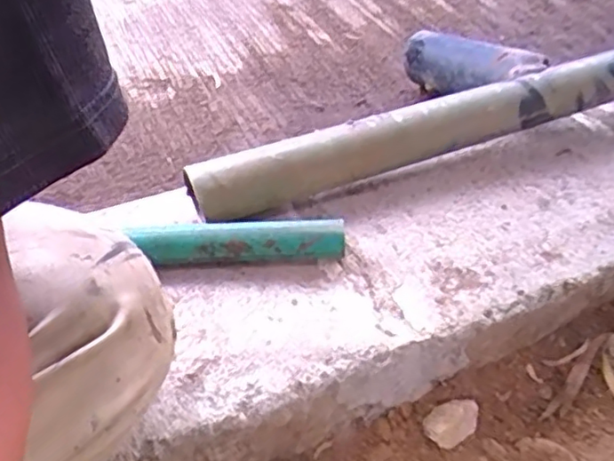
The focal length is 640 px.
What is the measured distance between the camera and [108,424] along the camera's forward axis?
12.79 inches

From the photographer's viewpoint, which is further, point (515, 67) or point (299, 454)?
point (515, 67)

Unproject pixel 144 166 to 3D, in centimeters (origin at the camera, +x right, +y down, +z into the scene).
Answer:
(-18.8, -7.4, 73.9)

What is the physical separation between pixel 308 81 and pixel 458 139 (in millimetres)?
321

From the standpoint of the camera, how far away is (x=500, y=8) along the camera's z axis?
110.0cm

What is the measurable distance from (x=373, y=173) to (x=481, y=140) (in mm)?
128

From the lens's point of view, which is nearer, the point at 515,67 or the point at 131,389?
the point at 131,389

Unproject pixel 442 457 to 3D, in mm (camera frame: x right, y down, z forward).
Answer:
(107, 181, 508)

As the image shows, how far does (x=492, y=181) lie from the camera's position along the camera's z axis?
65.3 cm

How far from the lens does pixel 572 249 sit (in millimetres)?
580

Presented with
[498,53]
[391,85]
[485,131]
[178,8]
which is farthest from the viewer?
[178,8]

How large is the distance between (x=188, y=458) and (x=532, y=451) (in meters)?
0.28

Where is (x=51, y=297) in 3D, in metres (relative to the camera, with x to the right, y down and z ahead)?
(-0.126, 0.033, 0.315)

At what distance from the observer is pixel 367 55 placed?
96.2 cm

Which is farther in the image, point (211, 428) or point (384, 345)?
point (384, 345)

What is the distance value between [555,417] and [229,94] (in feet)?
1.83

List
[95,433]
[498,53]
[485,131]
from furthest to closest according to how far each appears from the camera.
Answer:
[498,53] > [485,131] > [95,433]

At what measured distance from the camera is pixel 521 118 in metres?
0.68

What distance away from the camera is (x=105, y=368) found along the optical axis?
32.4 centimetres

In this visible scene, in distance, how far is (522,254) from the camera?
57.1 centimetres

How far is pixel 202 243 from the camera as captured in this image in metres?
0.51

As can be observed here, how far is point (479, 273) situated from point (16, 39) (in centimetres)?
41.2

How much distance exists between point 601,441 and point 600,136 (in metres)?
0.39
